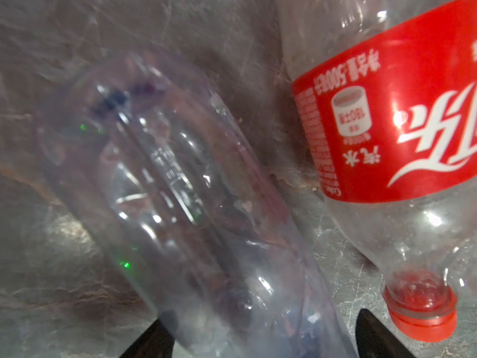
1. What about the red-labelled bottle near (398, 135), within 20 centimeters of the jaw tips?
yep
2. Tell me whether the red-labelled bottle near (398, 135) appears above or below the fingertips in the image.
above
